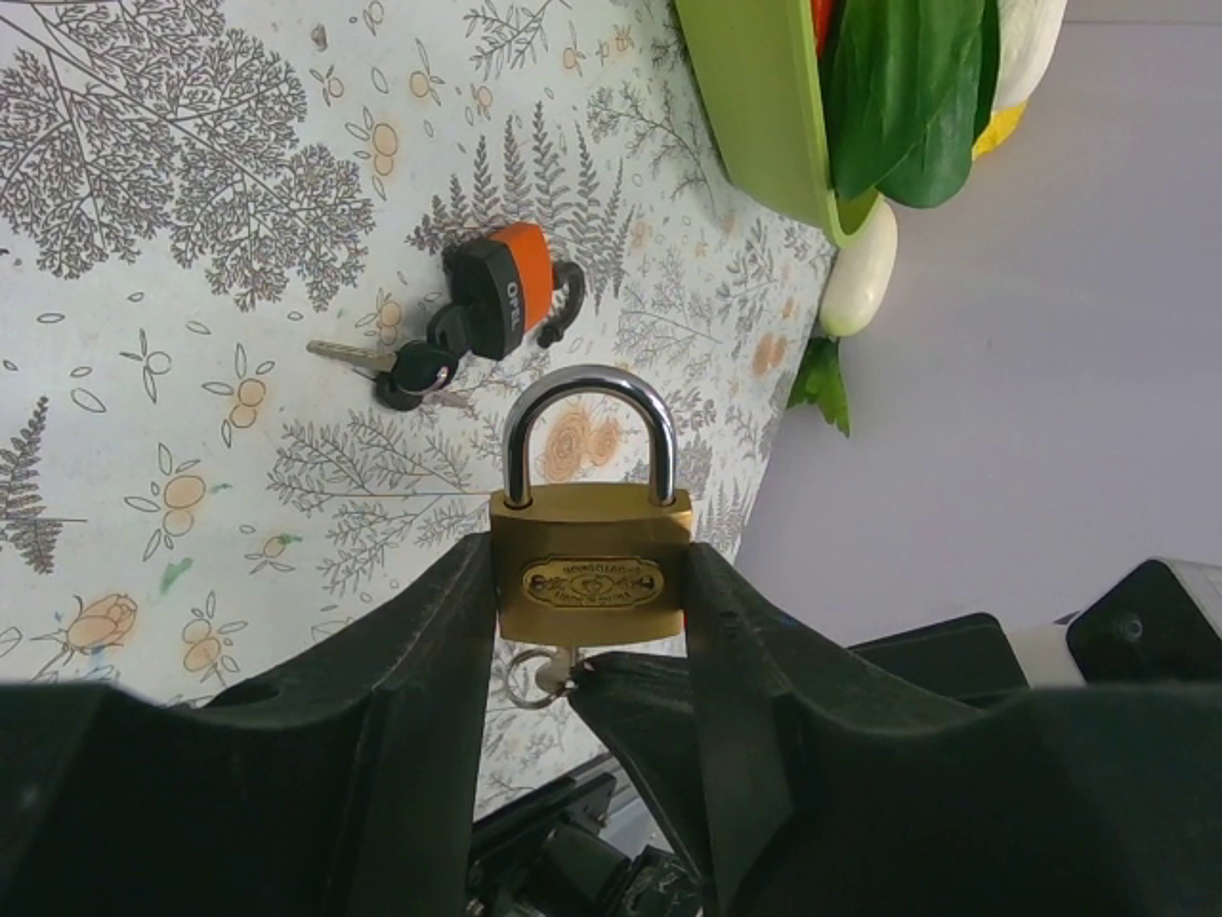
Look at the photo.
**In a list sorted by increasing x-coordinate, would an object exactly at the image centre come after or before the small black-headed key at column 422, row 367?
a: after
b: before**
a

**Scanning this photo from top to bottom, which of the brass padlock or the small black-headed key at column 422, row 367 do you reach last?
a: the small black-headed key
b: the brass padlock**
b

